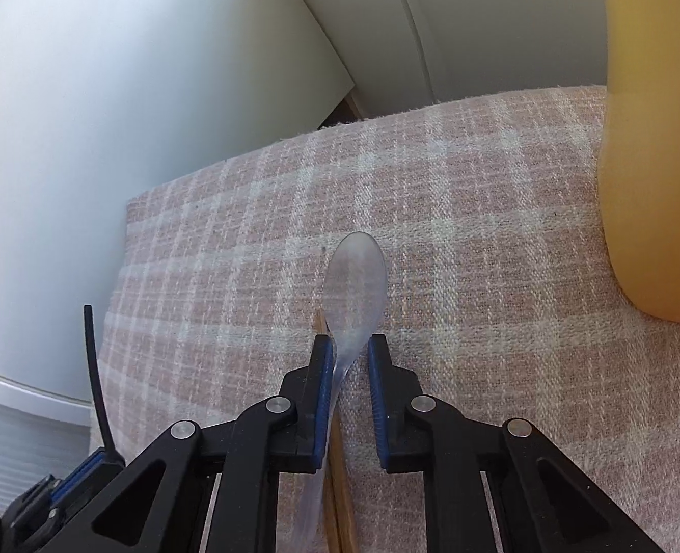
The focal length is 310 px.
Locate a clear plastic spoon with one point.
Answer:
(356,277)

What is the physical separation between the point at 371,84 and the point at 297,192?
0.322 metres

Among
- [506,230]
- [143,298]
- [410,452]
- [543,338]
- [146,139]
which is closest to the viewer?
[410,452]

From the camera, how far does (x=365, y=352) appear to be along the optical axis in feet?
0.411

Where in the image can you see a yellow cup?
[677,129]

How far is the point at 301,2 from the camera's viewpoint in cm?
28.7

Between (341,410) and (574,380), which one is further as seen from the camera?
(341,410)

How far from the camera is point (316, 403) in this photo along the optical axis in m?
0.083

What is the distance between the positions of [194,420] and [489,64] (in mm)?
387

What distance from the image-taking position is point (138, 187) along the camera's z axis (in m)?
0.277

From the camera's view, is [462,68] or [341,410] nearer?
[341,410]

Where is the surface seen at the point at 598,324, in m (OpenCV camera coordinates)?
(0.096, 0.019, 0.086)

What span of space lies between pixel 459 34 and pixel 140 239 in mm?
372

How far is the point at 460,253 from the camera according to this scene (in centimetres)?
12.2

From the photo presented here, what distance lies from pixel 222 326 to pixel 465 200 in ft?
0.465

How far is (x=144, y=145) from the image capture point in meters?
0.261

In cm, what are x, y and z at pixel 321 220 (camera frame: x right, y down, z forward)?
(-1.0, -2.9, 16.2)

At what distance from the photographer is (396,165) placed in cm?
15.3

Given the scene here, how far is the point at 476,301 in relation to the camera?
0.113m
